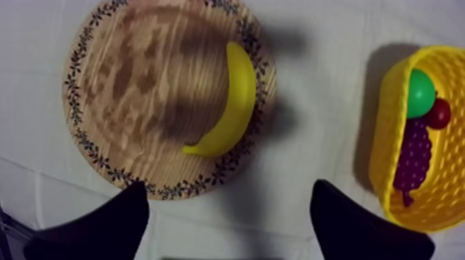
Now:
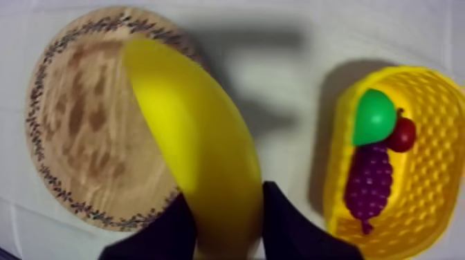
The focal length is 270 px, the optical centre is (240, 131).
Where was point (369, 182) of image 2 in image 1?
[411, 154]
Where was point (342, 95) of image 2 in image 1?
[391, 69]
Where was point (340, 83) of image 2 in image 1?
[384, 61]
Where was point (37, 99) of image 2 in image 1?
[79, 62]
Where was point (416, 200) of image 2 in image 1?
[449, 177]
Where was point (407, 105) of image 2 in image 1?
[441, 88]
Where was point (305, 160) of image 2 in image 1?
[352, 131]
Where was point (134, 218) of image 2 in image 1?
[179, 185]
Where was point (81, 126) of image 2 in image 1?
[128, 89]
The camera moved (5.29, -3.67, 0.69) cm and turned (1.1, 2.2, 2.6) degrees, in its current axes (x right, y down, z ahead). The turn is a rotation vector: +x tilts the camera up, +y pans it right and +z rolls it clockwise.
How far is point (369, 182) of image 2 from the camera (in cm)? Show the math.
Same point in image 1: (411, 154)
Lens distortion: too large to triangulate
Depth by eye ≈ 29.6 cm
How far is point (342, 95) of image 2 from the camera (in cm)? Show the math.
Same point in image 1: (391, 69)
Lens distortion: too large to triangulate
Depth by eye ≈ 27.6 cm
